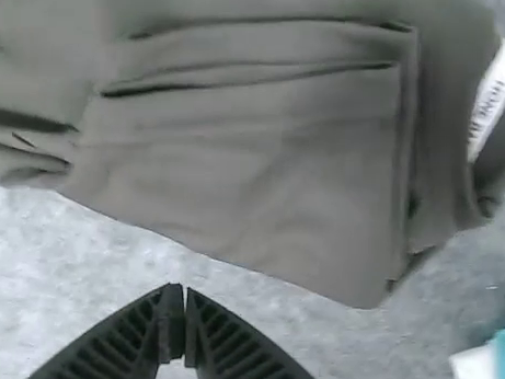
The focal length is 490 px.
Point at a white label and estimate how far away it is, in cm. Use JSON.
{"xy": [495, 92], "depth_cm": 18.8}
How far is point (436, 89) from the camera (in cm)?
19.2
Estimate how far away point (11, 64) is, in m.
0.191
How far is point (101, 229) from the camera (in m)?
0.218
